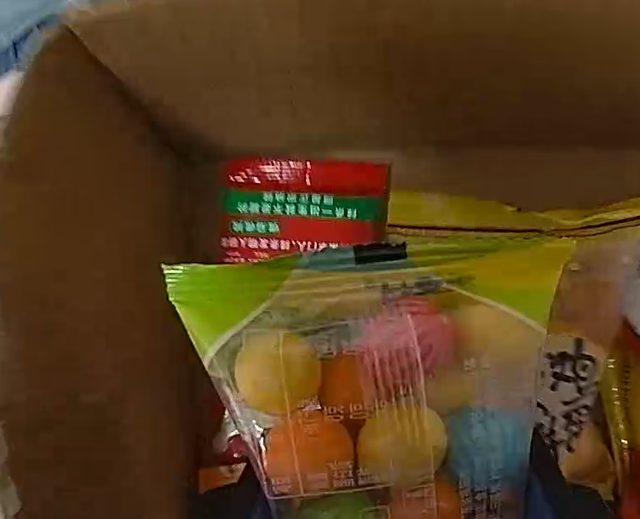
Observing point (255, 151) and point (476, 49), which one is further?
point (255, 151)

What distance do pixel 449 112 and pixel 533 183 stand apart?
0.176 feet

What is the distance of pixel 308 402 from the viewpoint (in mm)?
90

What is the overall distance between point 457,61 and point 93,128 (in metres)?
0.10

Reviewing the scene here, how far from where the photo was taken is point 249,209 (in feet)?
0.62

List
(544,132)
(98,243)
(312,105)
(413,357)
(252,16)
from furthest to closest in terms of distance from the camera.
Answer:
(544,132)
(312,105)
(98,243)
(252,16)
(413,357)

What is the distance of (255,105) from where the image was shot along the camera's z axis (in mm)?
156

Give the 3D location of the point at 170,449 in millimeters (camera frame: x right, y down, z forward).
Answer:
(-50, 61, 159)

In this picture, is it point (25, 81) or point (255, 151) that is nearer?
point (25, 81)

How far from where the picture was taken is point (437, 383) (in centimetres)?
8.8

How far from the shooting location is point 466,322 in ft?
0.29

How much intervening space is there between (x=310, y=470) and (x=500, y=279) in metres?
0.05

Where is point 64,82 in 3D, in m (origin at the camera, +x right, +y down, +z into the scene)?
(-0.065, -0.044, 0.114)

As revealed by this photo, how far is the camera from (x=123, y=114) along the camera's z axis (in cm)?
14.4

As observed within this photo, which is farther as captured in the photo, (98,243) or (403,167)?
(403,167)

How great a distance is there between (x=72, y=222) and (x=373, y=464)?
94mm

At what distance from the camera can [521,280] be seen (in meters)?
0.09

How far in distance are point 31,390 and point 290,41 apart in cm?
10.3

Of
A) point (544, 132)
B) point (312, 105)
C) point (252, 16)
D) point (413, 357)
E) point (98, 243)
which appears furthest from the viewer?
point (544, 132)

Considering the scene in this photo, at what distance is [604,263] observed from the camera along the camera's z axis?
145 mm

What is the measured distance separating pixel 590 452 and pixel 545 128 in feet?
0.39

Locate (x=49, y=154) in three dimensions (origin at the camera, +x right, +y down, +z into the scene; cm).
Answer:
(-6.7, -2.6, 11.5)

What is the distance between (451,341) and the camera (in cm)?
8.8
